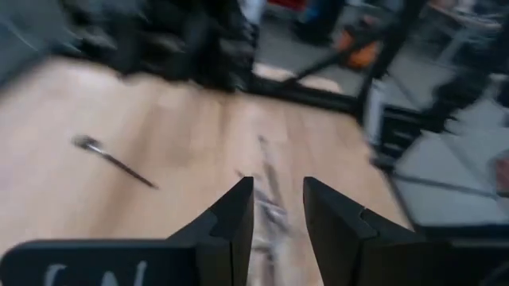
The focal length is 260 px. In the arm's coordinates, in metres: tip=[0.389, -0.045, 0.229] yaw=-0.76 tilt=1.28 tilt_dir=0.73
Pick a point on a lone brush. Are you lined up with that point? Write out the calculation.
Lone brush: pixel (115, 161)
Spot straight below the gripper: below the picture
Gap right in the picture ~ -0.177 m
Gap up in the picture ~ 0.221 m
Picture right, in the arm's axes = (cos(yaw), sin(yaw)) = (cos(-0.76), sin(-0.76)) = (0.725, -0.689)
Picture up, in the arm's axes = (-sin(yaw), cos(yaw)) = (0.689, 0.725)
Move = gap right * picture right + gap up * picture up = -0.177 * (0.725, -0.689) + 0.221 * (0.689, 0.725) = (0.024, 0.282) m
Target = tip + move = (0.389, -0.045) + (0.024, 0.282) = (0.413, 0.237) m
Distance to move = sqrt(0.024**2 + 0.282**2) = 0.283 m
Lined up (within 0.02 m)? 0.283 >= 0.02, so no
